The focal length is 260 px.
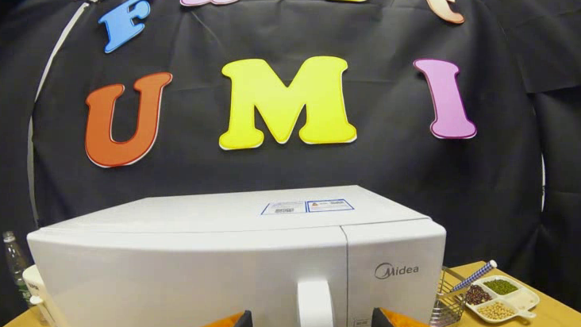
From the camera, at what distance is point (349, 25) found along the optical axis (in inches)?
26.71

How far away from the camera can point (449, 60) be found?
24.27 inches

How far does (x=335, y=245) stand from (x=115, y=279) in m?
0.177

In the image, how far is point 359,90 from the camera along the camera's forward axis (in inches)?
25.60

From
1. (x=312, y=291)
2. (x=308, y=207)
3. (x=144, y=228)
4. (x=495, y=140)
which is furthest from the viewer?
(x=495, y=140)

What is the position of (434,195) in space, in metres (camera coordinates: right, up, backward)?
(0.382, -0.086, -0.591)

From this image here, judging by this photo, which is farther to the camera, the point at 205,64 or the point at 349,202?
the point at 205,64

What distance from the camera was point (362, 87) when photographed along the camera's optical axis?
652 mm

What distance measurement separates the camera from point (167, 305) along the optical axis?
0.477ft

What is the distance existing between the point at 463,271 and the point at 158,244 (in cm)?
64.3

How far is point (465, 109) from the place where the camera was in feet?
1.977

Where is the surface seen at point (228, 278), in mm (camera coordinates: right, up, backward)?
(-42, -82, -144)

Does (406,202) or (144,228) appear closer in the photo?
(144,228)

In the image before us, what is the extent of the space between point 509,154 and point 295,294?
2.643 feet

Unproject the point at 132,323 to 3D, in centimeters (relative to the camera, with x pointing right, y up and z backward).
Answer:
(-14.7, -14.7, -14.6)

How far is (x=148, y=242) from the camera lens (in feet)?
0.499

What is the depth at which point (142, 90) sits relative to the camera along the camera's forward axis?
1.999 ft

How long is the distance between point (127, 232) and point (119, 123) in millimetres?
583

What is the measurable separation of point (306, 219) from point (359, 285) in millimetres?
69

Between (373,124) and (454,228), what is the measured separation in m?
0.396

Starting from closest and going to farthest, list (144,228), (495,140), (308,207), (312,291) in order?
(312,291) < (144,228) < (308,207) < (495,140)

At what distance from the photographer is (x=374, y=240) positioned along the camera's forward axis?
0.141 metres

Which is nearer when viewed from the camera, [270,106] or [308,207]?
[308,207]
